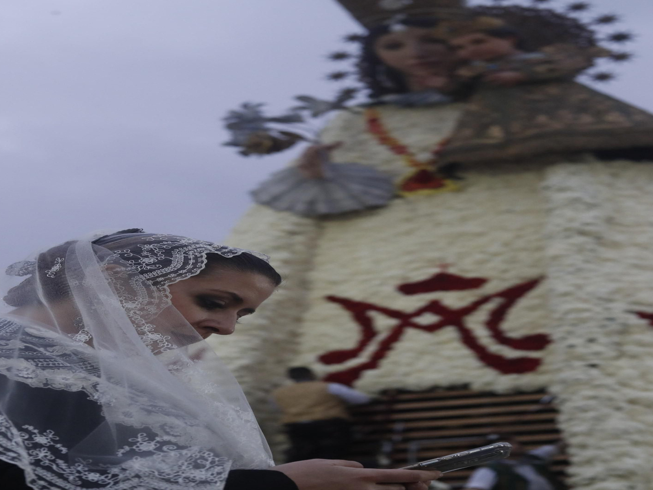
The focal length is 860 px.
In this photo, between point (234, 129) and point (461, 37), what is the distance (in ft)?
6.21

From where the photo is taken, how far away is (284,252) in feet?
19.2

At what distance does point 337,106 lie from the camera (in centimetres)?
659

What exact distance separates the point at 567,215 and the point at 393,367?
56.4 inches

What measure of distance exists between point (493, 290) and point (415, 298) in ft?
1.59

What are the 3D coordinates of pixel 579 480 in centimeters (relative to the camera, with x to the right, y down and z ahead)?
(119, 111, 406)

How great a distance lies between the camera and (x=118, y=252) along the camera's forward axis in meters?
1.60

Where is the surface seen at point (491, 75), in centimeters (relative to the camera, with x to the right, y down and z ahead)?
(124, -127, 644)

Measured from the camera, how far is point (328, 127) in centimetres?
704

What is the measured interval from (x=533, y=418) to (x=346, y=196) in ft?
7.34

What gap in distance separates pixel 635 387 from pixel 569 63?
9.42 ft

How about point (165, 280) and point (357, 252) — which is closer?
point (165, 280)

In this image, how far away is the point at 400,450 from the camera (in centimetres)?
488

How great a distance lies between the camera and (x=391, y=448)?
15.9 ft

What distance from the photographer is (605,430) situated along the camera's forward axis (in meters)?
4.10

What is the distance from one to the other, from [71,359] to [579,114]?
17.4 feet

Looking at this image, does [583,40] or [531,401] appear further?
[583,40]

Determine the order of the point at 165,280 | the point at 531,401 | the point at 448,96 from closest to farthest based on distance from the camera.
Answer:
1. the point at 165,280
2. the point at 531,401
3. the point at 448,96

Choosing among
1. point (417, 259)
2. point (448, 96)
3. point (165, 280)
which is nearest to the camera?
point (165, 280)

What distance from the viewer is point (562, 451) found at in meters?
4.40

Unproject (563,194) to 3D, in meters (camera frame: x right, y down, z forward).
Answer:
(1.51, -0.32, 5.48)

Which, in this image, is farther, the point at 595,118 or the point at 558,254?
the point at 595,118

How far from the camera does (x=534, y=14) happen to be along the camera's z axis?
6.67 metres
